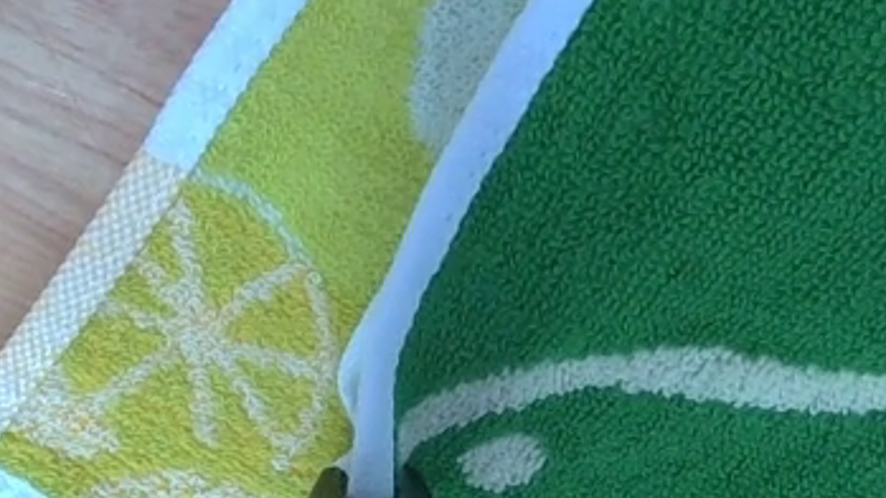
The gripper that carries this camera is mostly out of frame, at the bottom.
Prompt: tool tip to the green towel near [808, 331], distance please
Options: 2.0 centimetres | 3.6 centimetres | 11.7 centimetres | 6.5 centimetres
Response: 6.5 centimetres

